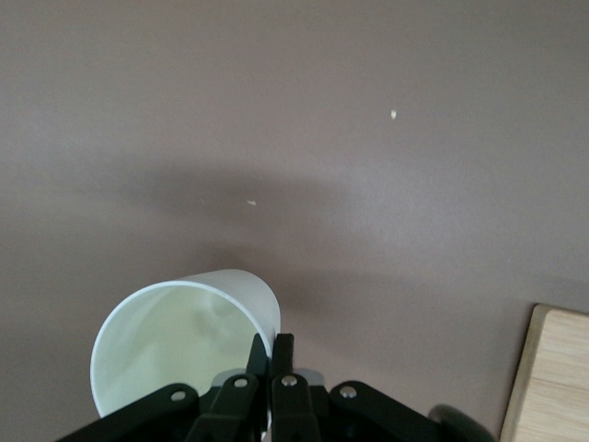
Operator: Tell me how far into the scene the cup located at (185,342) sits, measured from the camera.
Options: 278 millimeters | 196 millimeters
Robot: 196 millimeters
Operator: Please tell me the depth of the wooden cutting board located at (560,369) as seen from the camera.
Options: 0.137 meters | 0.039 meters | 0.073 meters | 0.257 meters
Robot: 0.257 meters
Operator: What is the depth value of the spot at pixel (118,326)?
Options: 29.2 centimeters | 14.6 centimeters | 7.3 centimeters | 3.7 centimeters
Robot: 14.6 centimeters
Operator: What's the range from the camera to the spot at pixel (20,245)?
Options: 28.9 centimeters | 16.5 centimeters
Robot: 28.9 centimeters
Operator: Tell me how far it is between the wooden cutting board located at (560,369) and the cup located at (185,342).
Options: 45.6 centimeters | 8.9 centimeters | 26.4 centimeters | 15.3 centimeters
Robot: 26.4 centimeters
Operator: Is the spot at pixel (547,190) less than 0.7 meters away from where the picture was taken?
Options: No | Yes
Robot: Yes
